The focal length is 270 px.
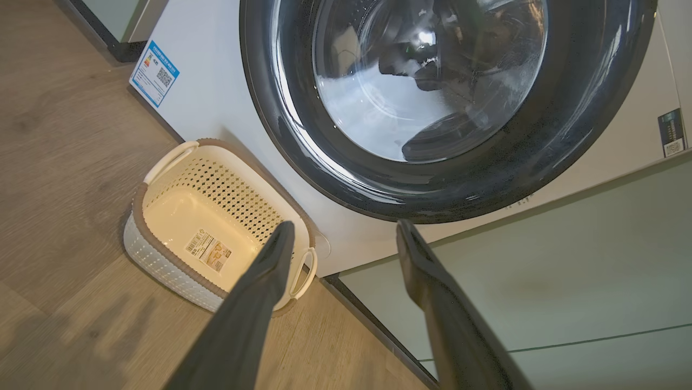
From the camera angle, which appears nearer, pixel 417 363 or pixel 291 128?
pixel 291 128

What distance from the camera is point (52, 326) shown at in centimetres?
32.2

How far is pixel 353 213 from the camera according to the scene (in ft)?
1.69

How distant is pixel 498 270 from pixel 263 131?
19.89 inches

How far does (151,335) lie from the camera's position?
39.8 centimetres

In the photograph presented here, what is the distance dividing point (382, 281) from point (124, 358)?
0.47 m

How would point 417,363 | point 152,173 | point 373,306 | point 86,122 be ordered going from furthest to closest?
point 417,363 → point 373,306 → point 86,122 → point 152,173

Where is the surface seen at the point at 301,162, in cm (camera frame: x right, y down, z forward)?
(-7.1, -4.4, 43.5)

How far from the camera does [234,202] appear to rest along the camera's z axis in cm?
55.0

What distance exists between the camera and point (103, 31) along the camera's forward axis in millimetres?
462

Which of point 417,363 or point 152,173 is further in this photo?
point 417,363

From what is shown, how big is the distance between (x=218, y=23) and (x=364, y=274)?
555 millimetres

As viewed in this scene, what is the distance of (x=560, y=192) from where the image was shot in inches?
14.91

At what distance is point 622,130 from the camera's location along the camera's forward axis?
0.31m

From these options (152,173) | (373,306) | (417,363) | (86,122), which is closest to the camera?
(152,173)

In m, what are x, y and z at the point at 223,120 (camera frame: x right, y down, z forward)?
(-0.225, -0.129, 0.487)

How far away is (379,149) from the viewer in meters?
0.43

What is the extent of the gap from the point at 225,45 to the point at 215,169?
21.8 cm

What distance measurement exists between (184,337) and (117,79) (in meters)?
0.53

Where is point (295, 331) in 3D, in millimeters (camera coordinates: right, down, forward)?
(-109, 317, 591)

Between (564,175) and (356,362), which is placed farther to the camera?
(356,362)

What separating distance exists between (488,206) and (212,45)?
49.1 cm

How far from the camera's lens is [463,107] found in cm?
38.0
